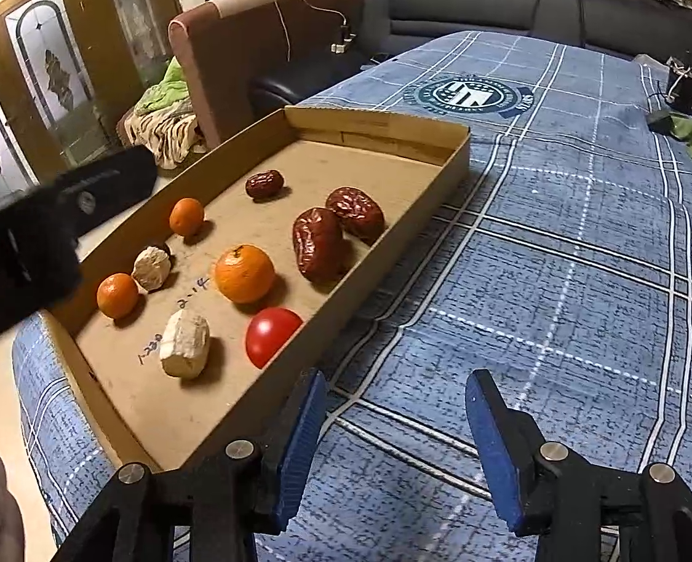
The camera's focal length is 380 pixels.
(1) What is the distance between the camera and point column 378, row 502? No need to be exact.
Solution: About 14 cm
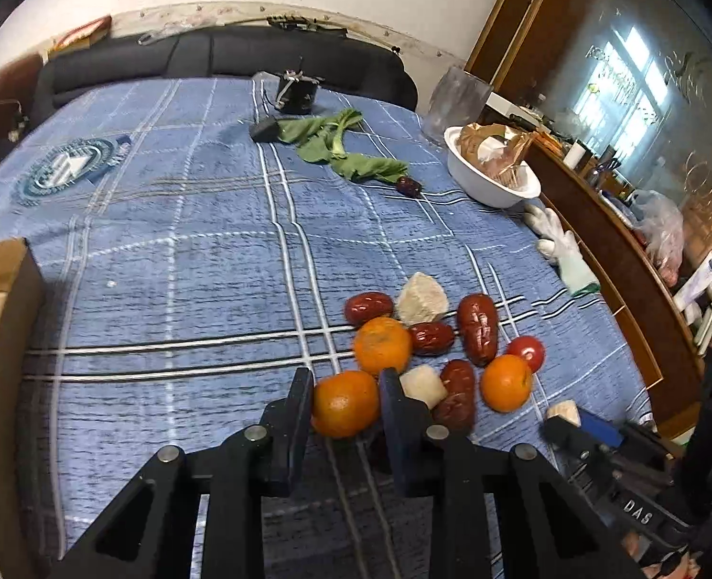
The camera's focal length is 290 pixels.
(2) What is the distance between the camera and point column 546, row 125? No need to be exact.
Solution: About 81 cm
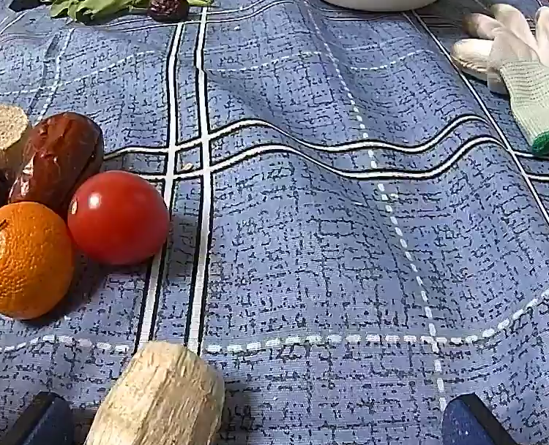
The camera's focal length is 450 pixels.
(3) What is the distance between the camera and point column 323, row 316? No need to be exact.
Solution: About 12 cm
